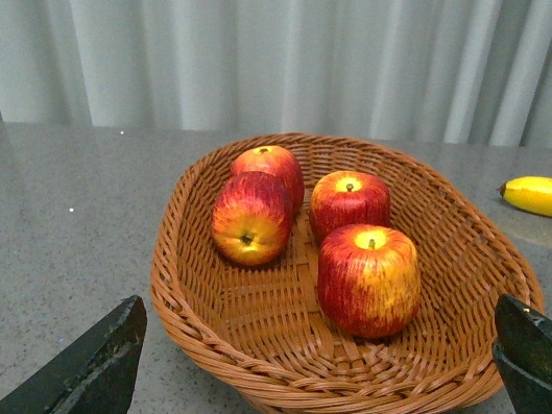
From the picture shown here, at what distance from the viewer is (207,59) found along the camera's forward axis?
636 mm

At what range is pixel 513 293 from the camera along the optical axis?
0.800 ft

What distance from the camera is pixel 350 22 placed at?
0.63 m

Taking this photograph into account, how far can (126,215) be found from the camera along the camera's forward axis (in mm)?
432

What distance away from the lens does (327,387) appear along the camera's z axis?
6.92 inches

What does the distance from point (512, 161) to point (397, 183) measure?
295 mm

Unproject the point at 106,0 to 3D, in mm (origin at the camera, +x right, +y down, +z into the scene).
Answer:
(-246, -301, 607)

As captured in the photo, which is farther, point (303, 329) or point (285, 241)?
point (285, 241)

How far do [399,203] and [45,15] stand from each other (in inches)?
24.09

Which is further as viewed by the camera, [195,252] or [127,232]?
[127,232]

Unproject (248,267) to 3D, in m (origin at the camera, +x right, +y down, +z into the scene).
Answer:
(-0.022, 0.049, 0.340)

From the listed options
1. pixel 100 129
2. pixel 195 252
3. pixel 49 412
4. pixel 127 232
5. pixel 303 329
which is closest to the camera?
pixel 49 412

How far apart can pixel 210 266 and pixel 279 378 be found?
0.15m

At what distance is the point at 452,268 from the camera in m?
0.31

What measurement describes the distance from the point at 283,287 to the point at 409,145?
1.372 feet

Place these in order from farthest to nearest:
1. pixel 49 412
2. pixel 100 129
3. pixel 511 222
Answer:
1. pixel 100 129
2. pixel 511 222
3. pixel 49 412

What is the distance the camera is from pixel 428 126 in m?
0.69

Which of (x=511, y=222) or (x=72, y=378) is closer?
(x=72, y=378)

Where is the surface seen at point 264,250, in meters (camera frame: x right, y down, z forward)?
(-0.009, 0.034, 0.324)

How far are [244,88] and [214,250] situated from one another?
0.42 meters

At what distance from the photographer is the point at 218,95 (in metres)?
0.67

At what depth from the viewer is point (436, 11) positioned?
60.7 centimetres

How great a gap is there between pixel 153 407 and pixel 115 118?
555 mm
